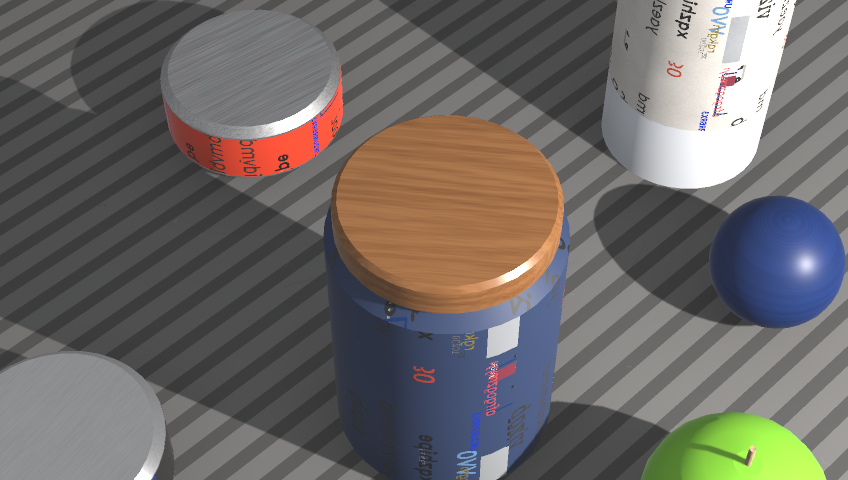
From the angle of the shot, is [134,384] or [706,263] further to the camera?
[706,263]

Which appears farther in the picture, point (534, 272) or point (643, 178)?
point (643, 178)

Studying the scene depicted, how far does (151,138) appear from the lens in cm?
72.1

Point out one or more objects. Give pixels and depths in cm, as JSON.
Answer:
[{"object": "can", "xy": [252, 93], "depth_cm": 69.1}, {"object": "jar", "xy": [445, 297], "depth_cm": 49.8}]

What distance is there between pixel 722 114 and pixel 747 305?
0.09m

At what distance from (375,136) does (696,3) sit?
0.16 meters

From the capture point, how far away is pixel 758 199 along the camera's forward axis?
0.63m

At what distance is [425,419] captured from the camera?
0.55 meters

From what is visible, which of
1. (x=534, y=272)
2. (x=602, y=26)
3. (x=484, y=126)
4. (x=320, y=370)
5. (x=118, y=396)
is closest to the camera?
(x=534, y=272)

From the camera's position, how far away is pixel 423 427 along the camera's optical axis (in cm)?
55.8

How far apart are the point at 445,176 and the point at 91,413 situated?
0.17 m

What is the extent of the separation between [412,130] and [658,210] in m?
0.19

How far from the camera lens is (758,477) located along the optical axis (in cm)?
53.1

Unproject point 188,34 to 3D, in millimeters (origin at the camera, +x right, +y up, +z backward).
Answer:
(-113, 98, -715)

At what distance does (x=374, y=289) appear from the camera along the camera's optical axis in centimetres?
50.9

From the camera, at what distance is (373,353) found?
53.3cm

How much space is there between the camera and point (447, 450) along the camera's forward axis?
0.57 metres

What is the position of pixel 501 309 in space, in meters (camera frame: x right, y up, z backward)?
(0.026, -0.024, -0.511)
